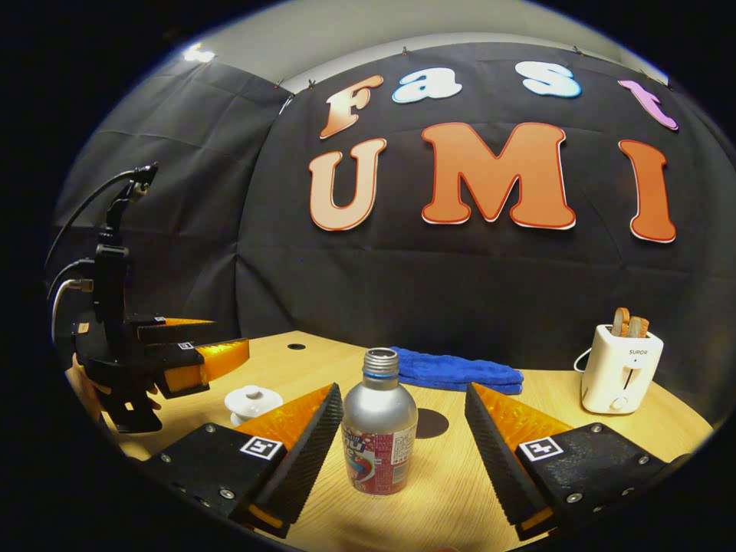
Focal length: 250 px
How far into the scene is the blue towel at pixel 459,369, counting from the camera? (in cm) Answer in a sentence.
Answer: The range from the camera to the blue towel at pixel 459,369 is 42.2 centimetres.
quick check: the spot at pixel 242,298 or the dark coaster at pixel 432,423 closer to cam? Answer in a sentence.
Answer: Of the spot at pixel 242,298 and the dark coaster at pixel 432,423, the shallower in depth is the dark coaster at pixel 432,423.
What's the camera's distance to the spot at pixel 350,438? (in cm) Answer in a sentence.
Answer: The depth of the spot at pixel 350,438 is 15.2 centimetres.
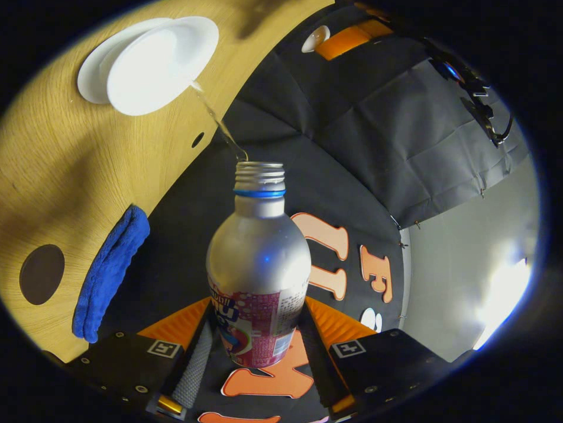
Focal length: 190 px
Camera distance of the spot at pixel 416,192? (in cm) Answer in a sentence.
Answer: The depth of the spot at pixel 416,192 is 89.5 centimetres.
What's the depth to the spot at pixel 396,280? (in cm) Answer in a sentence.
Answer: The distance from the camera to the spot at pixel 396,280 is 89.1 centimetres.
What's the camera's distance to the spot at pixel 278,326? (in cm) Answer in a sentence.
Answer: The spot at pixel 278,326 sits 9.2 centimetres from the camera.
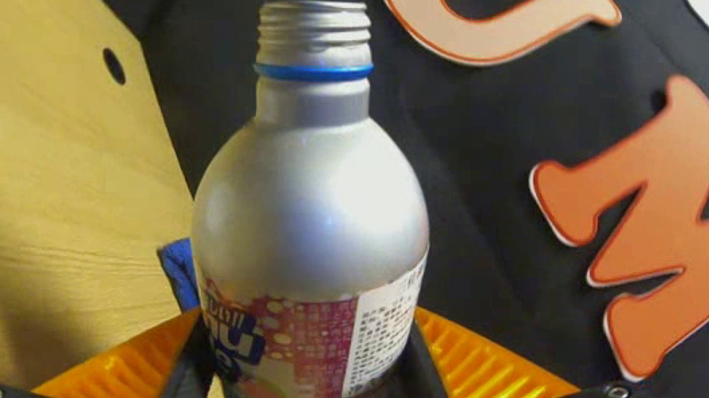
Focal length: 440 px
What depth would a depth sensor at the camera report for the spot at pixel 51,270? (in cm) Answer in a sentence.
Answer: The range from the camera to the spot at pixel 51,270 is 18.7 centimetres.
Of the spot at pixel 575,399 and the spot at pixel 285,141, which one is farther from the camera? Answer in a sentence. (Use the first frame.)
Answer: Between the spot at pixel 285,141 and the spot at pixel 575,399, the greater distance from the camera belongs to the spot at pixel 285,141.
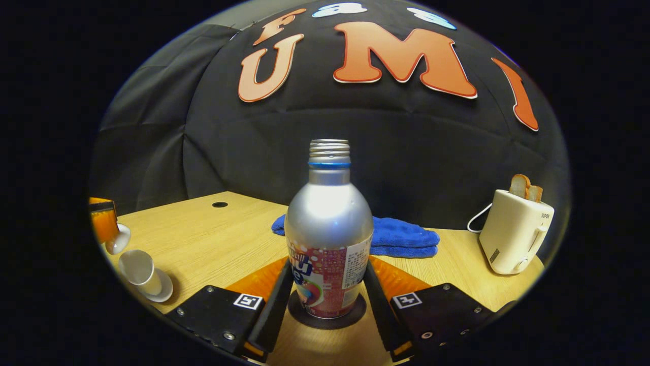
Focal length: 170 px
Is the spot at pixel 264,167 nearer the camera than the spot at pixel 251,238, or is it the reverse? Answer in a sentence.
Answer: Comparing how far the spot at pixel 264,167 and the spot at pixel 251,238 are from the camera, the nearer is the spot at pixel 251,238.
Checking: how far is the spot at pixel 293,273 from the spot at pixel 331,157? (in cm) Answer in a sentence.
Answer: From the spot at pixel 293,273 to the spot at pixel 331,157 it is 9.6 centimetres.
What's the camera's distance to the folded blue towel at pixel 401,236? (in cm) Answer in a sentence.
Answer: The picture puts the folded blue towel at pixel 401,236 at a depth of 24.9 centimetres.
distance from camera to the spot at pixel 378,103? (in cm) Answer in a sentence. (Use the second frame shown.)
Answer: The spot at pixel 378,103 has a depth from the camera of 61.5 centimetres.
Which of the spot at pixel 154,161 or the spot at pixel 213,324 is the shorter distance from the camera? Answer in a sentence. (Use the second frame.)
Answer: Comparing the spot at pixel 154,161 and the spot at pixel 213,324, the smaller distance from the camera belongs to the spot at pixel 213,324.
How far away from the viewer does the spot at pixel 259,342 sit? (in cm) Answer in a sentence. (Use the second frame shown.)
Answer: The z-distance from the camera to the spot at pixel 259,342 is 9.2 centimetres.
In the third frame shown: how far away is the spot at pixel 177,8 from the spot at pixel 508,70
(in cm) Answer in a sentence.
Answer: The distance separating the spot at pixel 508,70 and the spot at pixel 177,8 is roughly 45.0 centimetres.
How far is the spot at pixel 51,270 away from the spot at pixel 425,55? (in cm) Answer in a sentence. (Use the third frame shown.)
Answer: The spot at pixel 51,270 and the spot at pixel 425,55 are 44.9 centimetres apart.
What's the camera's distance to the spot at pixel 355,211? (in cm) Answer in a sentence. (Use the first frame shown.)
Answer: The distance between the lens and the spot at pixel 355,211 is 62.3 centimetres.
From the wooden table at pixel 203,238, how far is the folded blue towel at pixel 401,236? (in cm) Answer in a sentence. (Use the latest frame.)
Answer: The Euclidean distance from the wooden table at pixel 203,238 to the folded blue towel at pixel 401,236 measures 36.3 centimetres.
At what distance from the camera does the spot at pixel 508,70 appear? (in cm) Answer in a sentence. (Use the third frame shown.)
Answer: The depth of the spot at pixel 508,70 is 45.6 centimetres.
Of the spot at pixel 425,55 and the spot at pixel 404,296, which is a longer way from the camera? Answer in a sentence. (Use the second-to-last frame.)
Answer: Comparing the spot at pixel 425,55 with the spot at pixel 404,296, the object at greater depth is the spot at pixel 425,55.
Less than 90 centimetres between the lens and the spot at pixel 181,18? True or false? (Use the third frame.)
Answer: true
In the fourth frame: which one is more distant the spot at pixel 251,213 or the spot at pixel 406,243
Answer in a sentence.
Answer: Of the spot at pixel 251,213 and the spot at pixel 406,243, the camera is farther from the spot at pixel 251,213.
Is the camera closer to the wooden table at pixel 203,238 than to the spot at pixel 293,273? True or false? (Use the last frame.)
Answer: false
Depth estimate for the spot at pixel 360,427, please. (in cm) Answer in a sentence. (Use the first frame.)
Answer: From the lens, the spot at pixel 360,427 is about 14.5 centimetres away.
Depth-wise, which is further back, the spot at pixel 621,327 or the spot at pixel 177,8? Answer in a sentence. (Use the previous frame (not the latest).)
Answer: Of the spot at pixel 621,327 and the spot at pixel 177,8, the camera is farther from the spot at pixel 177,8.
